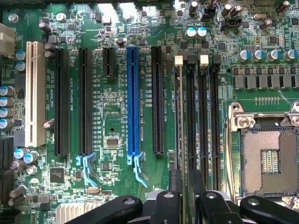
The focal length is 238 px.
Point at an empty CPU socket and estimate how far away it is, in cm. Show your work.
Position in the image: (274, 159)
Opposite edges: (272, 128), (272, 197)
Span in pixels = 197 - 128 = 69 px
True span ≈ 5.9 cm
Depth = focal length × true span / span in pixels = 238 × 5.9 / 69 = 20.4 cm
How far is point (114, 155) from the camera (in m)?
0.204
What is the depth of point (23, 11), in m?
0.210
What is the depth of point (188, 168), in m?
0.201
